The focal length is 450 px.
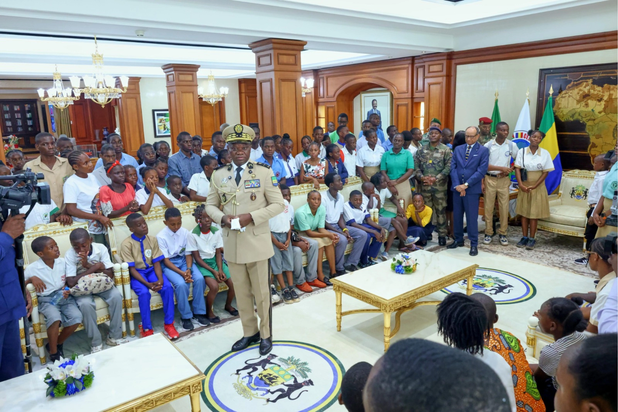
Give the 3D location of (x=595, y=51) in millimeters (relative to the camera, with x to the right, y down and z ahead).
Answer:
(4305, -2314, 6703)

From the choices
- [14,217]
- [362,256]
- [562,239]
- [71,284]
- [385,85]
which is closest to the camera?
[14,217]

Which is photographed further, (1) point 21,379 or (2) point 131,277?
(2) point 131,277

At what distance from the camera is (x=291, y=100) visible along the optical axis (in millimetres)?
6707

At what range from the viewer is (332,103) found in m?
11.4

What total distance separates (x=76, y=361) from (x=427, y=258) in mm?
3169

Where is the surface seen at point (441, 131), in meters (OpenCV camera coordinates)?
(2.30, -1.29, 7.73)

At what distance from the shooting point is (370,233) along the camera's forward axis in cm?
548

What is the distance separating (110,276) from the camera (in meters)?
3.85

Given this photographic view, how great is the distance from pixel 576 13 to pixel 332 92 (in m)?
5.78

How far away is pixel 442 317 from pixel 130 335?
9.88ft

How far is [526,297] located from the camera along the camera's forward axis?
4.55m

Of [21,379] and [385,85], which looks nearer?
[21,379]

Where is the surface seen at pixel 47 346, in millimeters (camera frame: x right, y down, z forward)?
(-2185, 1177, 3727)

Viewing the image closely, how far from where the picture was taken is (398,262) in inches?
161

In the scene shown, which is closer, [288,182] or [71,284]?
[71,284]

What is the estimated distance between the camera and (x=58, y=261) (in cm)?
361

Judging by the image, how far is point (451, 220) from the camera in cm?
658

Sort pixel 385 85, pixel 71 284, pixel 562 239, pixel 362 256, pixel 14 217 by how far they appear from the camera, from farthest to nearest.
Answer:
pixel 385 85
pixel 562 239
pixel 362 256
pixel 71 284
pixel 14 217

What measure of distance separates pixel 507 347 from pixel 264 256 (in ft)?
6.10

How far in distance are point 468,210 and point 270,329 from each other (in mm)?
3455

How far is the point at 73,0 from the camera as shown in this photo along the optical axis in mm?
4820

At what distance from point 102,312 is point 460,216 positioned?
453 centimetres
